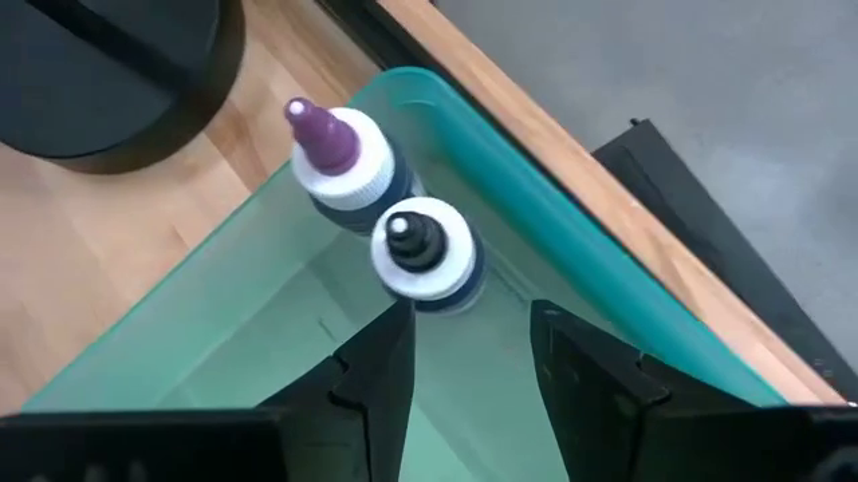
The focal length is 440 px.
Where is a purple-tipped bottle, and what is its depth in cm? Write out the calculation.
Pixel: (355, 176)
Opposite edges: (302, 185), (380, 130)
Size in pixels = √((380 − 302)² + (185 − 130)²) = 95 px
True size ≈ 2.7 cm
Depth = focal length × true size ÷ size in pixels = 440 × 2.7 ÷ 95 = 12.5 cm
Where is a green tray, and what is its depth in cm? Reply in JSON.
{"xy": [272, 292], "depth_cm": 22.0}
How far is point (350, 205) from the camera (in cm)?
12.8
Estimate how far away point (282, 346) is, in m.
0.217
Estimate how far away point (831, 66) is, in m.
1.049
